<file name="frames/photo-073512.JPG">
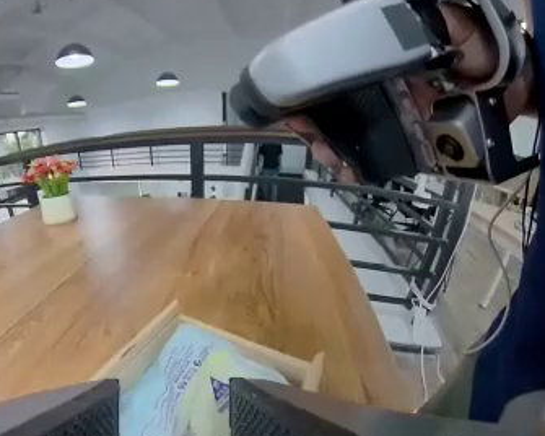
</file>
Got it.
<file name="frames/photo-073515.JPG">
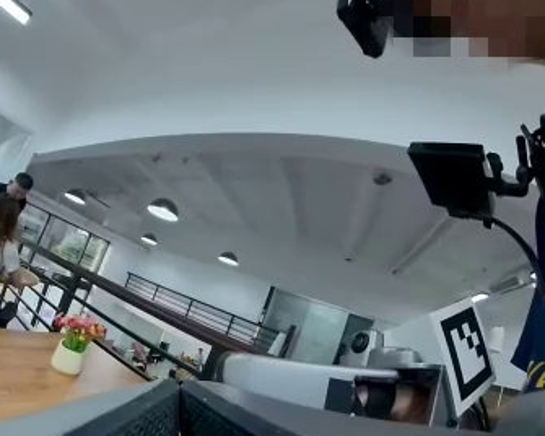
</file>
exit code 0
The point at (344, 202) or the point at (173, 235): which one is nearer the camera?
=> the point at (344, 202)
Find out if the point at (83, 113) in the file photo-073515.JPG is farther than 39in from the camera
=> yes
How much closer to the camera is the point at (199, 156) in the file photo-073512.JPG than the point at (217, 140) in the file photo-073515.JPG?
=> 22.5in
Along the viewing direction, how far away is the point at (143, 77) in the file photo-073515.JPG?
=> 88.7in
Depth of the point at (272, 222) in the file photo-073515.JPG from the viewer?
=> 241.5in
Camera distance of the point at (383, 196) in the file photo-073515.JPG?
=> 156.3in
